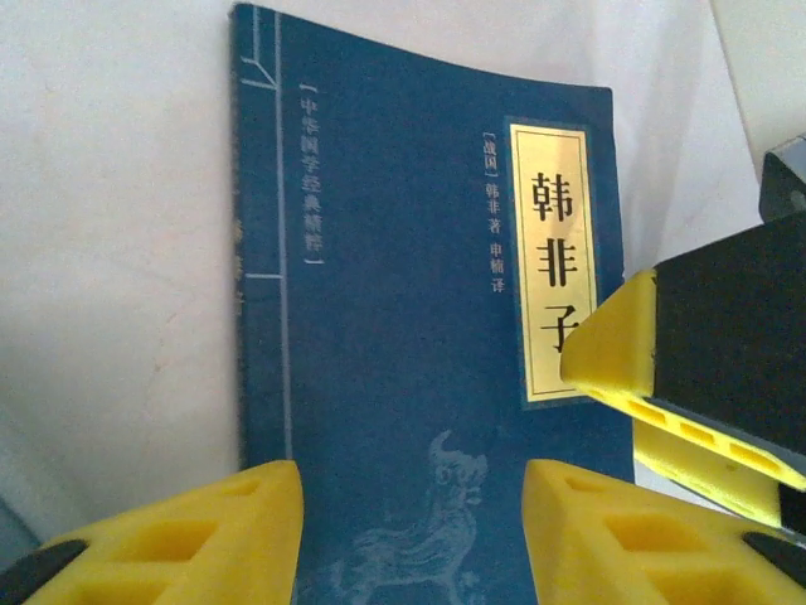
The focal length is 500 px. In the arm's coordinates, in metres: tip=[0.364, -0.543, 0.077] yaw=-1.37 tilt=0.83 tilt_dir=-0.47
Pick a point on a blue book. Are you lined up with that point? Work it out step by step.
Blue book: at (403, 315)
Going straight down, the gripper lands at: (331, 457)
Error right in the picture ≈ 0.020 m
Error up in the picture ≈ 0.037 m
Picture right, in the arm's axes = (cos(yaw), sin(yaw)) = (cos(-1.37), sin(-1.37)) = (0.199, -0.980)
Picture up, in the arm's axes = (-sin(yaw), cos(yaw)) = (0.980, 0.199)
Move = error right × picture right + error up × picture up = 0.020 × (0.199, -0.980) + 0.037 × (0.980, 0.199) = (0.040, -0.012) m
New position = tip + move = (0.364, -0.543) + (0.040, -0.012) = (0.404, -0.555) m
Length of the move = √(0.040² + (-0.012)²) = 0.042 m
Lined up (within 0.02 m)? 0.042 ≥ 0.02, so no
